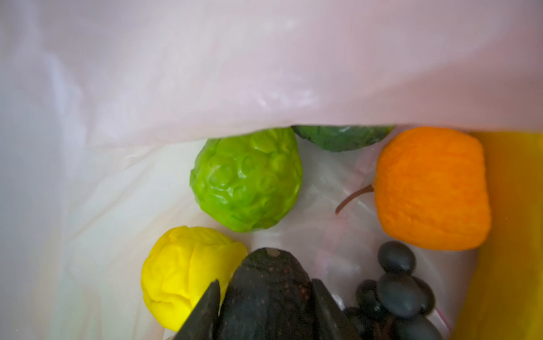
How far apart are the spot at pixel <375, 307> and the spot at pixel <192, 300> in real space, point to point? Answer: 10.1 centimetres
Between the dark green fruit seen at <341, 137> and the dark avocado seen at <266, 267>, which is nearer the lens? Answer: the dark avocado
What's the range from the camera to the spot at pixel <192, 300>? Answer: 10.5 centimetres
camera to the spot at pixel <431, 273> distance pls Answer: 10.9 centimetres
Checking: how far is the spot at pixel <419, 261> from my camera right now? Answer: 11.2 centimetres
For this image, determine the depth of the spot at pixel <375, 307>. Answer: 10.3 centimetres
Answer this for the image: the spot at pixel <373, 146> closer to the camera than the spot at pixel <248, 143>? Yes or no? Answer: no
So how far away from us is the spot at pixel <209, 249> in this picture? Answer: 11.5 centimetres
